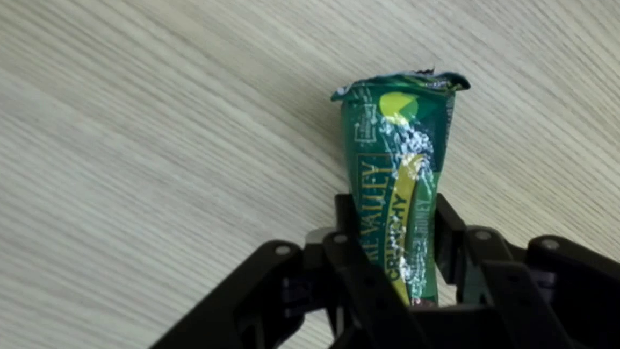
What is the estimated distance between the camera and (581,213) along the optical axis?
0.229 meters

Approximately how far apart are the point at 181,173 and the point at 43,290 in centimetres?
9.6

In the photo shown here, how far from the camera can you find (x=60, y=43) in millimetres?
174

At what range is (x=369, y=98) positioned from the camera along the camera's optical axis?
13.8cm

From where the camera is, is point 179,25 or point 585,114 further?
point 585,114

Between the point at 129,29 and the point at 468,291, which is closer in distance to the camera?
the point at 468,291

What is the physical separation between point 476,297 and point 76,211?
0.184 m

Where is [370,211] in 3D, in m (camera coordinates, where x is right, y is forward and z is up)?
(0.023, 0.148, -0.014)

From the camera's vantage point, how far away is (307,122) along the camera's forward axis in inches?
7.71

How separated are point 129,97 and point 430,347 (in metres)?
0.168

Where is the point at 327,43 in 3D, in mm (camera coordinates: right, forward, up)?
(9, 186, 62)

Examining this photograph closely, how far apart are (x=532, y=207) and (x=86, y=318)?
0.256 meters

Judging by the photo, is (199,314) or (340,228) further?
(340,228)

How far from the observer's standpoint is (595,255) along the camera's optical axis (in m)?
0.112

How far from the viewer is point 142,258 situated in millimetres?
207

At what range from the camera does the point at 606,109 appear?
0.212 m

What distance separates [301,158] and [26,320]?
0.169 meters

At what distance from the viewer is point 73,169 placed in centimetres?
19.0

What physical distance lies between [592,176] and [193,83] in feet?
0.737

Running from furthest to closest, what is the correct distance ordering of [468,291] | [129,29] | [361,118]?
[129,29], [361,118], [468,291]

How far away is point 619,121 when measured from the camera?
0.215m

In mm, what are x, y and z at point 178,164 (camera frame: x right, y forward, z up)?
(-65, 195, 5)

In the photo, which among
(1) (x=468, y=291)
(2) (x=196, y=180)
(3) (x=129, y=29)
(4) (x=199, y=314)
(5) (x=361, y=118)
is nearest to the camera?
(4) (x=199, y=314)
